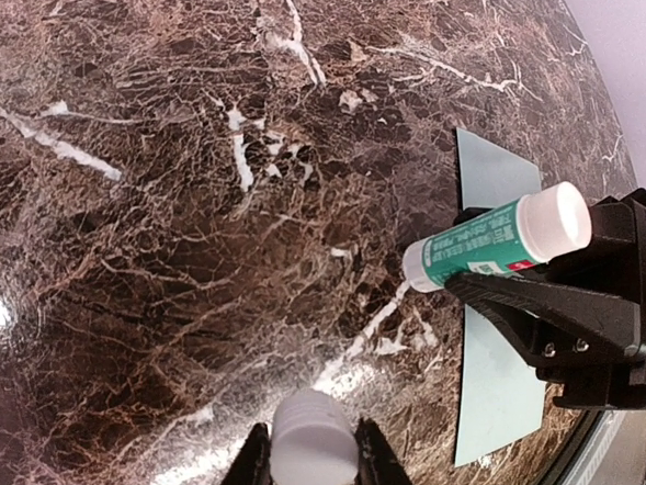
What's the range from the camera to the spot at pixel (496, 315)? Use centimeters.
Maybe 14.6 centimeters.
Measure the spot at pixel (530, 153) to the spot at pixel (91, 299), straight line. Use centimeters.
It's about 32.7 centimeters.
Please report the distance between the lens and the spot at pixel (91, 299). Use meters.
Looks like 0.122 meters.
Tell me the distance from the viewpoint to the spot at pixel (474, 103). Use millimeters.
Roughly 252 millimeters.
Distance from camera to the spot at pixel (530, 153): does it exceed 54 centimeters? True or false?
false
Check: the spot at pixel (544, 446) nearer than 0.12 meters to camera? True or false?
false
